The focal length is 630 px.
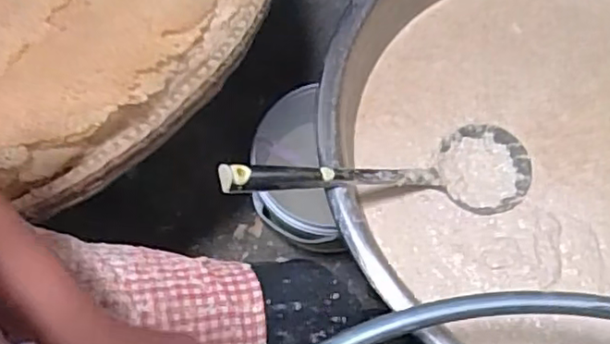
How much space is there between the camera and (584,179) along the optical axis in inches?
28.36

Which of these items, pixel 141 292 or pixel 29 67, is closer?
pixel 141 292

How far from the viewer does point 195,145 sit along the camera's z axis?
1173mm

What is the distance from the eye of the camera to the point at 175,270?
526 mm

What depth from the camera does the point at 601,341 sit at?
651mm

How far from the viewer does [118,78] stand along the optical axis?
62.2cm

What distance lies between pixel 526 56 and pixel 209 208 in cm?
58.5

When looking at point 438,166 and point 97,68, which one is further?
point 438,166

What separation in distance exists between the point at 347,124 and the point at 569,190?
26.5cm

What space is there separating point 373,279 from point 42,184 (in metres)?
0.333

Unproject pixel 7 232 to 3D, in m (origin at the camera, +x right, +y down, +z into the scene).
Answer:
(-0.185, 0.038, 0.392)

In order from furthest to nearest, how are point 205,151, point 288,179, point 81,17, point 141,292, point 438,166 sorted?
point 205,151 → point 438,166 → point 81,17 → point 288,179 → point 141,292

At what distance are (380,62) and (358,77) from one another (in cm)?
6.3

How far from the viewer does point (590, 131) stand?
74.6cm

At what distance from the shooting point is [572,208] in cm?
70.9

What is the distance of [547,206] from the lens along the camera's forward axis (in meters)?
0.712

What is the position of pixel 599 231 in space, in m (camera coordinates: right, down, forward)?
(0.326, 0.066, 0.699)

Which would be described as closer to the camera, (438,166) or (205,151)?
(438,166)

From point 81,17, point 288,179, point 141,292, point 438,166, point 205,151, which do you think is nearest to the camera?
point 141,292

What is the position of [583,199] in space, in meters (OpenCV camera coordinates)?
(0.314, 0.031, 0.712)

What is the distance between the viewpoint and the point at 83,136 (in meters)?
0.621

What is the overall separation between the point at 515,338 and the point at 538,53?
355mm

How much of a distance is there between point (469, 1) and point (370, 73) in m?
0.168
